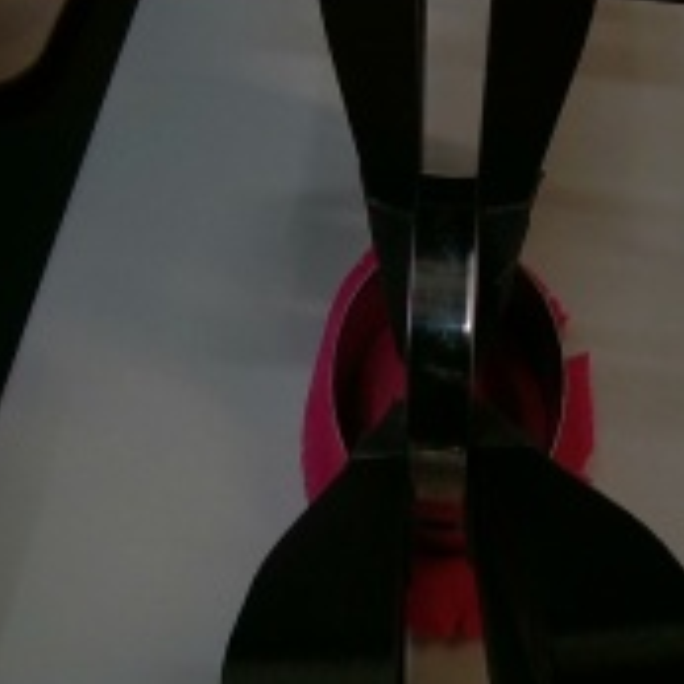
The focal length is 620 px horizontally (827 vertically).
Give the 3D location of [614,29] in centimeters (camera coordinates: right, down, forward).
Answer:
(9.0, -7.8, 19.9)

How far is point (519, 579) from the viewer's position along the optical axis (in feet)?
0.278

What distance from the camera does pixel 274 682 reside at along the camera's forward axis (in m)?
0.072

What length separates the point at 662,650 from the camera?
0.068 m

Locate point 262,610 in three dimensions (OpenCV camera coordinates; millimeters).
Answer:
(-11, 27, 83)

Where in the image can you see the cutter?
(448, 306)

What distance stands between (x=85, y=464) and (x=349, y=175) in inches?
3.62

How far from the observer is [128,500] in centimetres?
15.4

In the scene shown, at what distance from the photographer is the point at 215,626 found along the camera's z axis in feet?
0.467

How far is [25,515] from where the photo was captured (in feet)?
0.507

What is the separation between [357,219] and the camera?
178 mm

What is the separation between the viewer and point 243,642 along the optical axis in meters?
0.077

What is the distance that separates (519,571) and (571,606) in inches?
0.42
